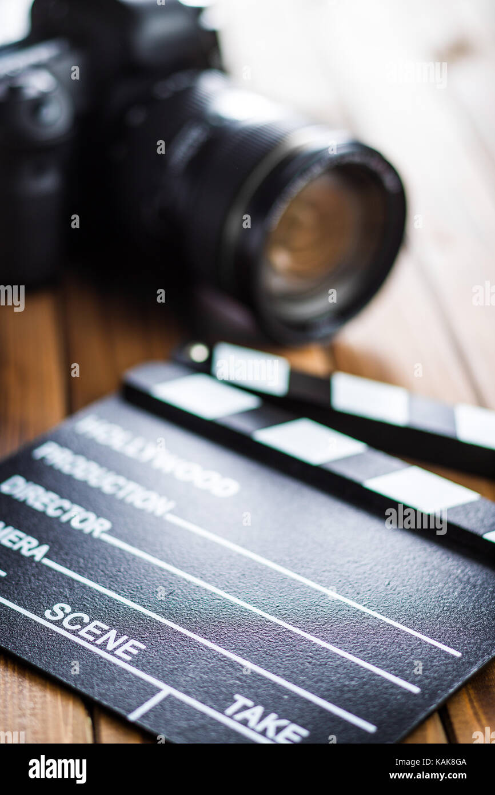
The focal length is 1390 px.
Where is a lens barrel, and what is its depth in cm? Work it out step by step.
Pixel: (260, 203)
Opposite edges: (127, 115), (380, 282)
Apparent size = sqrt((380 - 127)**2 + (282 - 115)**2) = 303 px
Real size ~ 12.0 cm
Depth = focal length * real size / apparent size = 1390 * 12.0 / 303 = 55.0 cm
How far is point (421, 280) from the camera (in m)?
0.592
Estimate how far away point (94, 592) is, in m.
0.424
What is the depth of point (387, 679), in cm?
39.9
